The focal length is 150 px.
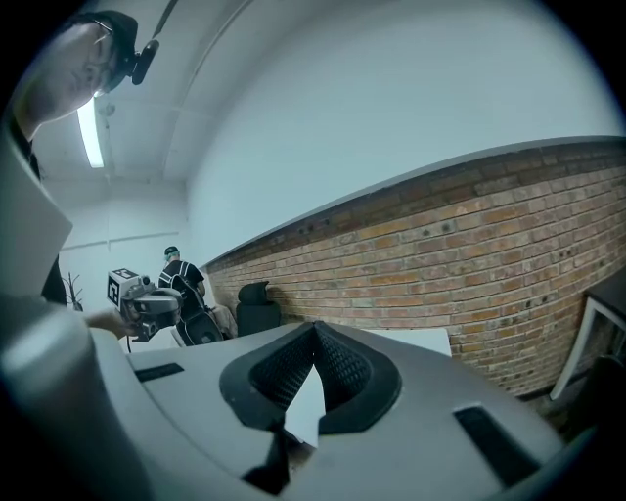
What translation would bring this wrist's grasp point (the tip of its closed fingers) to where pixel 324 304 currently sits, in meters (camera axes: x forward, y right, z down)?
(0.787, 0.075, 0.285)

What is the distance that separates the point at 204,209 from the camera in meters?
1.574

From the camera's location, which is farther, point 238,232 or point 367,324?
point 238,232

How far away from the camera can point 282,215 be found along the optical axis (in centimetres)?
79.1

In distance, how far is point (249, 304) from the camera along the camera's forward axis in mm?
1073

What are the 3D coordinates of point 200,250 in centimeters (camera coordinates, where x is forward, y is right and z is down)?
(192.0, -171.4, 0.0)

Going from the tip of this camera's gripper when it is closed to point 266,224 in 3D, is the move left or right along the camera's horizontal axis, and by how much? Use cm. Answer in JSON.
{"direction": "left", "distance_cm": 28.3}

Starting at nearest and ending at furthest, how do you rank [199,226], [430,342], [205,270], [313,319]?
1. [430,342]
2. [313,319]
3. [199,226]
4. [205,270]

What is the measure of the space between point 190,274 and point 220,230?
0.665 m

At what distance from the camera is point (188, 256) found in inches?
86.91

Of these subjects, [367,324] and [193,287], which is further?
[193,287]

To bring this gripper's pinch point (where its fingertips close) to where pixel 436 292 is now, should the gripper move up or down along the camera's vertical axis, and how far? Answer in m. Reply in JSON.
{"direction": "down", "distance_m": 0.127}

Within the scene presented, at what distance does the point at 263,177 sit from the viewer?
0.840m

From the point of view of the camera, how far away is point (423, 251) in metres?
0.548

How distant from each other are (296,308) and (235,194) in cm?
101.9

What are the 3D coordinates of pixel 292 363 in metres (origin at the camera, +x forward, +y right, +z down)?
(0.072, -0.012, 0.064)

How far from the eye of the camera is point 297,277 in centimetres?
99.3

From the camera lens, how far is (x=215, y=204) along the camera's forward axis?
133.8 cm

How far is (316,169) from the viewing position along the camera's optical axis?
2.052ft

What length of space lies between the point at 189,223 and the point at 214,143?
1673 millimetres

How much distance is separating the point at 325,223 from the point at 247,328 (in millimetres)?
969

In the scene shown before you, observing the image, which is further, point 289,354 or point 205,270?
point 205,270

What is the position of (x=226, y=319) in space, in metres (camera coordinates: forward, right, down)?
(1.779, -1.209, 0.954)

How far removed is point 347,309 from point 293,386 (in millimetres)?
800

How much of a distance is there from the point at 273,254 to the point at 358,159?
0.859m

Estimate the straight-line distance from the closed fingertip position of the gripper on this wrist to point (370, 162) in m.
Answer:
0.588

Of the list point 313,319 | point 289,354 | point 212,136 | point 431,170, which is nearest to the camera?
point 289,354
